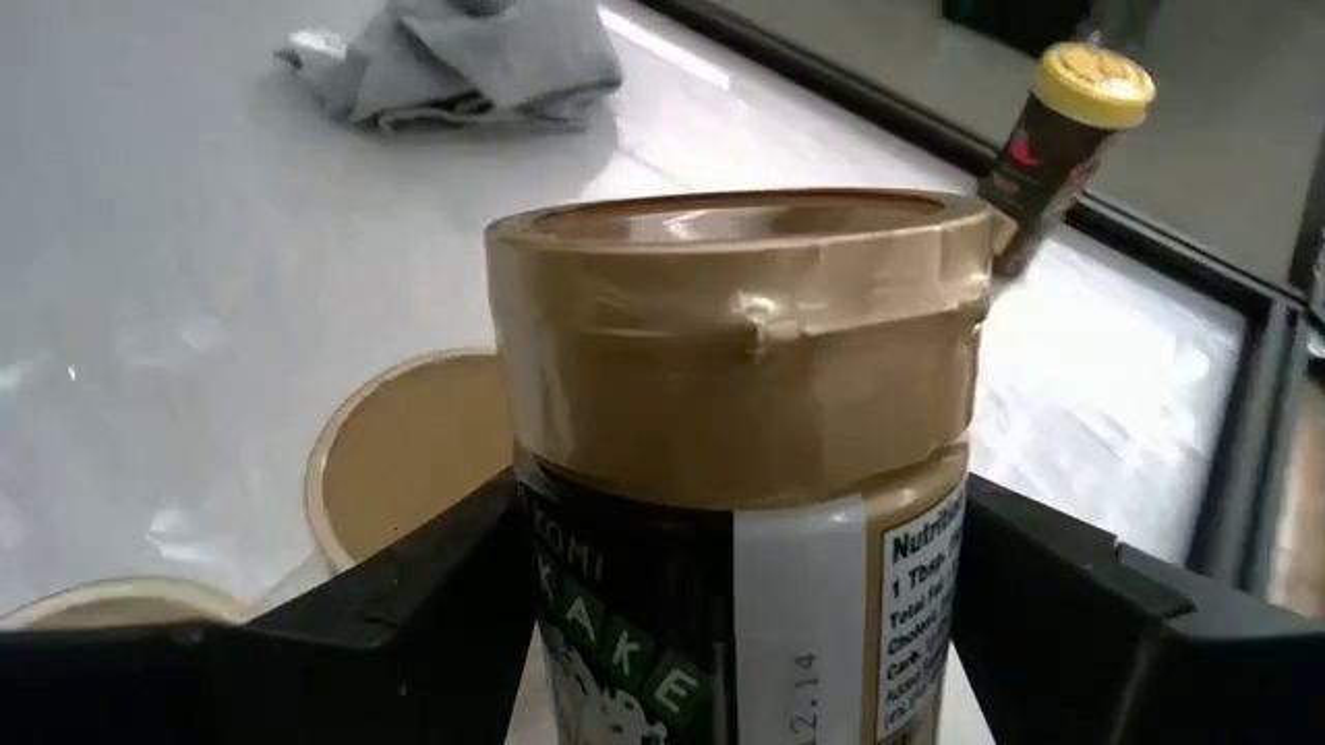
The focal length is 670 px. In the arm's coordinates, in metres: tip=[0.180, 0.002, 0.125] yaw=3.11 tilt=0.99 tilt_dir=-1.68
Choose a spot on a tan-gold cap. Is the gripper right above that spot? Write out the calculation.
Tan-gold cap: pixel (1092, 83)
Where the gripper would land: (739, 487)
Error right in the picture ~ 0.180 m
Error up in the picture ~ 0.227 m
Picture right, in the arm's axes = (cos(yaw), sin(yaw)) = (cos(3.11), sin(3.11)) = (-1.000, 0.032)
Picture up, in the arm's axes = (-sin(yaw), cos(yaw)) = (-0.032, -1.000)
Move = error right * picture right + error up * picture up = 0.180 * (-1.000, 0.032) + 0.227 * (-0.032, -1.000) = (-0.187, -0.221) m
Target = tip + move = (0.180, 0.002) + (-0.187, -0.221) = (-0.007, -0.219) m
Distance to move = sqrt((-0.187)**2 + (-0.221)**2) = 0.289 m
Lined up (within 0.02 m)? 0.289 >= 0.02, so no
